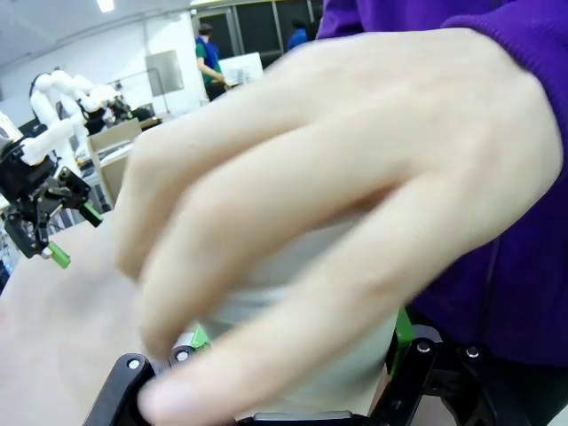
pixel <175, 100> observed depth - 194.3 in
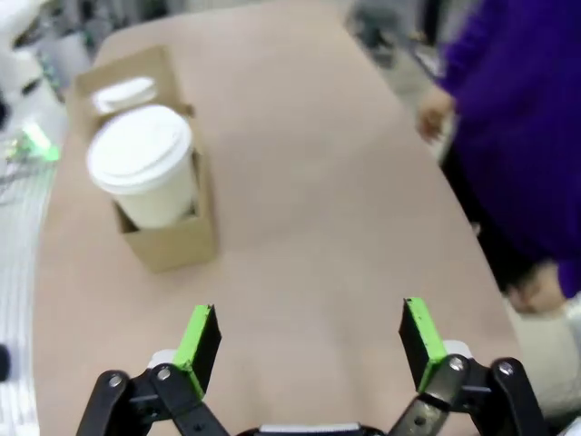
pixel <228, 381> observed depth - 12.1 in
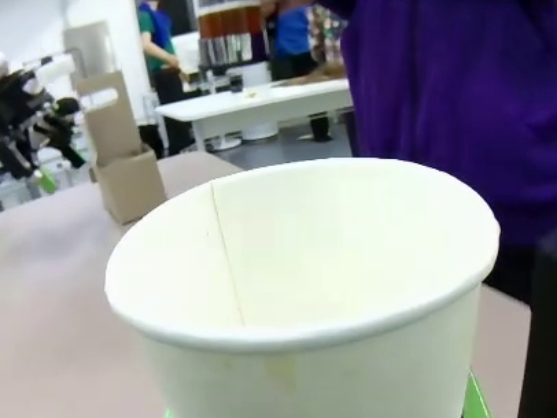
pixel <425, 311> observed depth - 2.7 in
